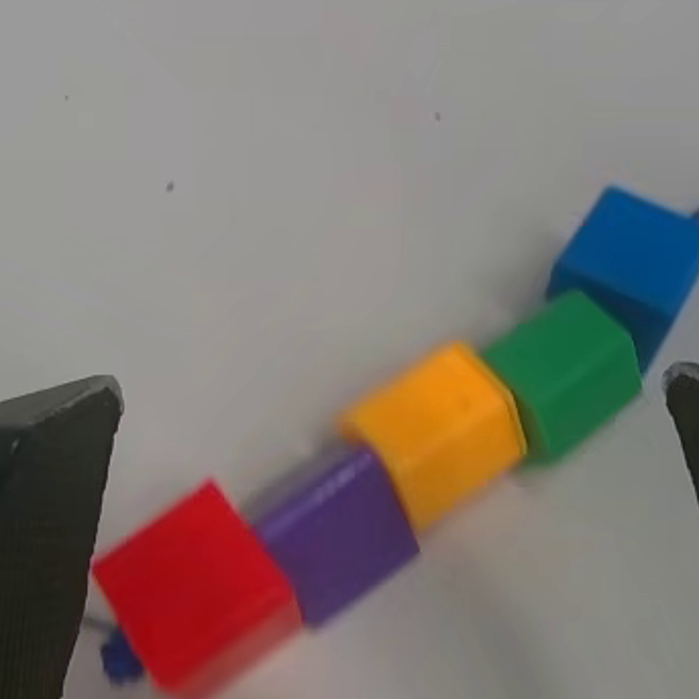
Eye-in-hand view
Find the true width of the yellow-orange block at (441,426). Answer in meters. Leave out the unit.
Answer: 0.033
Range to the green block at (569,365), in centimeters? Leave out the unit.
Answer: 18.7
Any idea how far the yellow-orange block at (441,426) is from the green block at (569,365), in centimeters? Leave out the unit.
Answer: 3.4
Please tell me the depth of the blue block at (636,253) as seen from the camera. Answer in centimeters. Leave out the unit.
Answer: 20.0
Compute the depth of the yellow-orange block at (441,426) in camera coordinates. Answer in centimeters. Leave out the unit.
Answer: 18.1
